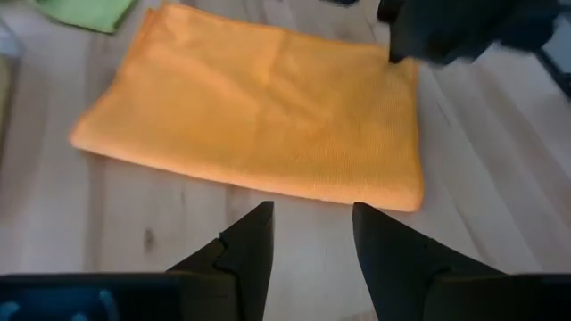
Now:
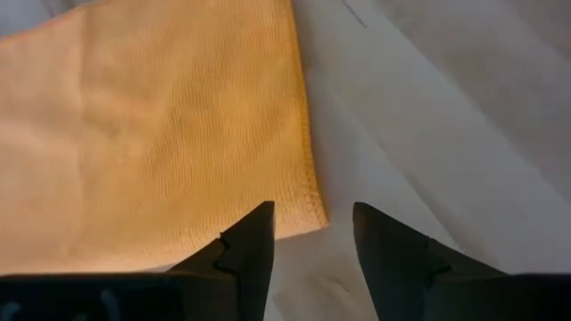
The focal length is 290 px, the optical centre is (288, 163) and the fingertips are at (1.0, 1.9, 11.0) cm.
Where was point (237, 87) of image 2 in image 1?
[377, 123]
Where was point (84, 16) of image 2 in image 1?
[282, 34]
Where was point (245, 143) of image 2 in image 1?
[377, 151]
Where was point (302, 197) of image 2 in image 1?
[408, 191]
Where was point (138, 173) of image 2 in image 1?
[300, 139]
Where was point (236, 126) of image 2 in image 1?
[373, 141]
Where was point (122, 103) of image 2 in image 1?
[298, 96]
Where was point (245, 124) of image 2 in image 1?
[379, 142]
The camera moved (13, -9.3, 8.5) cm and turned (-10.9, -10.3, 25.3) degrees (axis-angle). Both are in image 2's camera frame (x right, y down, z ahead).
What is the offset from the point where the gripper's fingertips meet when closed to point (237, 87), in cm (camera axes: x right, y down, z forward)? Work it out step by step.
In image 1: (377, 123)
Lens distortion: small
With the camera's turn undone = (377, 123) rotated by (10.9, 10.3, -25.3) degrees = (401, 9)
Parallax in x = 401 - 237 = 164 px
Pixels from centre = 401 - 288 = 113 px
Depth = (focal length * move right - pixels from centre * move ahead) / parallax = (290 * 13 - 113 * 8.5) / 164 = (3770 - 960.5) / 164 = 2809.5 / 164 = 17.1 cm
Right of the camera = (x - centre x) * depth / focal length = (237 - 288) * 17.1 / 290 = -3.0 cm
Down from the camera = (y - centre y) * depth / focal length = (87 - 163) * 17.1 / 290 = -4.5 cm
From the fingertips = (right, down, depth) - fingertips = (-3.0, -4.5, 17.1) - (1.0, 1.9, 11.0) = (-4.0, -6.4, 6.1) cm
Between the fingers? no
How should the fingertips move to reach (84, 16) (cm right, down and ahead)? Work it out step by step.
In image 1: (282, 34)
Lens distortion: small
With the camera's turn undone = (282, 34) rotated by (10.9, 10.3, -25.3) degrees = (262, -31)
Parallax in x = 262 - 84 = 178 px
Pixels from centre = 262 - 288 = -26 px
Depth = (focal length * move right - pixels from centre * move ahead) / parallax = (290 * 13 - (-26) * 8.5) / 178 = (3770 - (-221)) / 178 = 3991 / 178 = 22.4 cm
Right of the camera ~ -16.0 cm
Down from the camera ~ -11.5 cm
From the fingertips = (right, down, depth) - fingertips = (-16.0, -11.5, 22.4) - (1.0, 1.9, 11.0) = (-17.0, -13.4, 11.4) cm
Between the fingers? no
